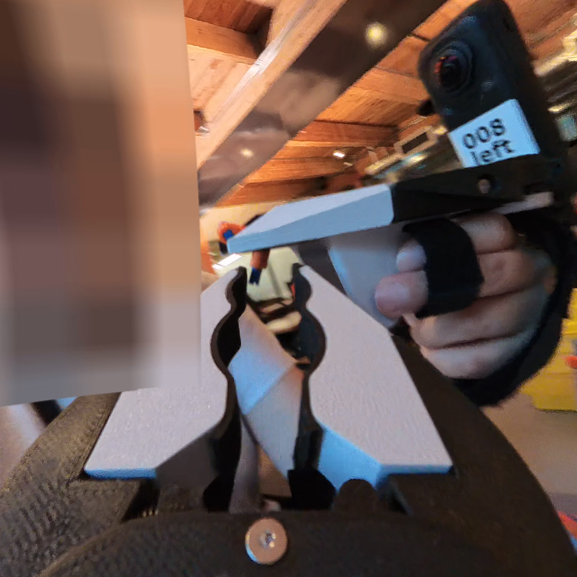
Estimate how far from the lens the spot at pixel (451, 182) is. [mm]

135 mm

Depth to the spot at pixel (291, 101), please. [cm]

358.5 cm

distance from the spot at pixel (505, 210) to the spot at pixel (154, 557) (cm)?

17.2 cm

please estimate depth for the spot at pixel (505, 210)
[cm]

15.6 cm

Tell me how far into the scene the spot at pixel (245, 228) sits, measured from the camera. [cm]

13.7 cm

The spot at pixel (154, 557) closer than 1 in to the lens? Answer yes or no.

No

